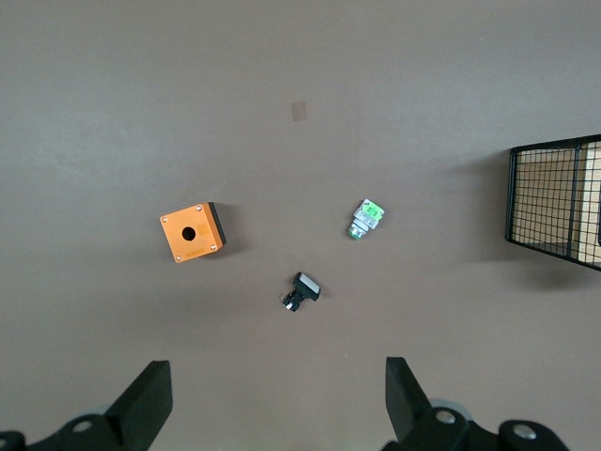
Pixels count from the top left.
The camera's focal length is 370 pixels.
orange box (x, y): (x=192, y=233)
